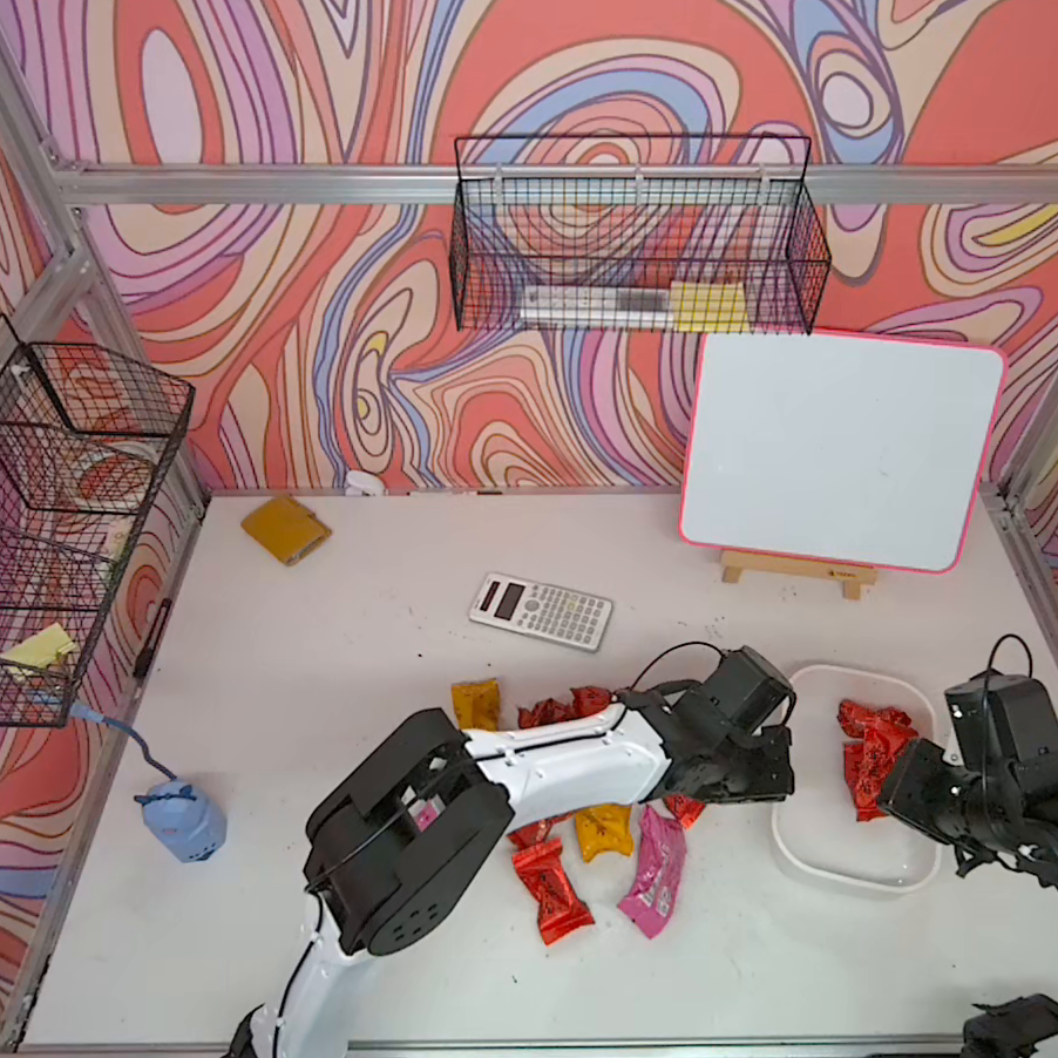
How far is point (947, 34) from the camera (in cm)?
83.0
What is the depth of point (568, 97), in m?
0.869
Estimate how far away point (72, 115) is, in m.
0.866
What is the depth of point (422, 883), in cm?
49.7
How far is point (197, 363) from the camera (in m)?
1.094
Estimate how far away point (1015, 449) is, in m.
1.215
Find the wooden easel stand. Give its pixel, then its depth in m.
(854, 581), 1.068 m
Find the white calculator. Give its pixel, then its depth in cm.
(527, 609), 108.2 cm
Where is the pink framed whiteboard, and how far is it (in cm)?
(852, 448), 104.2 cm
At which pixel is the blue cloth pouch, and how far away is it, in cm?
(192, 829), 85.7 cm
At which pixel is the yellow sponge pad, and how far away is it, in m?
(283, 526), 1.181 m
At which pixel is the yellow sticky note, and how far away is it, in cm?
(52, 644), 72.9 cm
